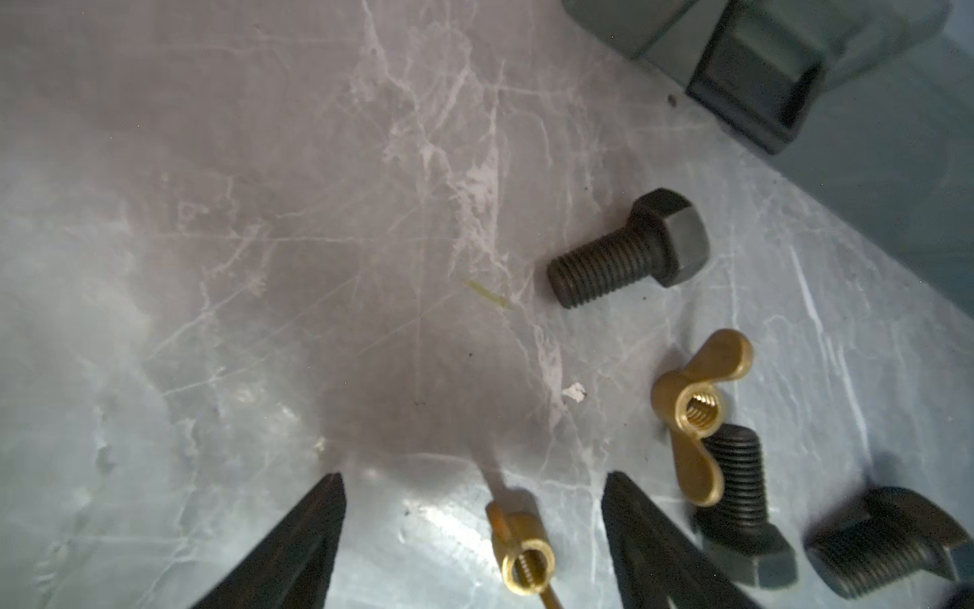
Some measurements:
In the camera view, which side of the matte black bolt at (x=661, y=246), left or right, faces toward the gripper?
Left
On which side should I place a label so it sits over the brass wing nut at (x=688, y=402), left or right?
Right
